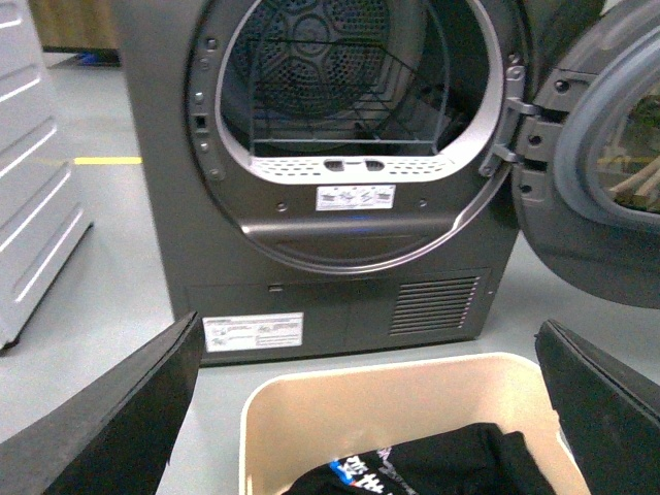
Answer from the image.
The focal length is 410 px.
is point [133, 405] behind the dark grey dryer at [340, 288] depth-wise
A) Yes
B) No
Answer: B) No
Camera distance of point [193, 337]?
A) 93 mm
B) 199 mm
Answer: A) 93 mm
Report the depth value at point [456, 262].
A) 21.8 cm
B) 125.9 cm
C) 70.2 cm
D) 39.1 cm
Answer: C) 70.2 cm
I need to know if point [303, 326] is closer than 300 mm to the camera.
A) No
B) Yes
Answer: A) No
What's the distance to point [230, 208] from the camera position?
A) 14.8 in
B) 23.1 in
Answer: B) 23.1 in
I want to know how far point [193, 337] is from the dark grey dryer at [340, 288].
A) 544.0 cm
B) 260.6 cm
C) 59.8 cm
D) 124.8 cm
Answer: C) 59.8 cm
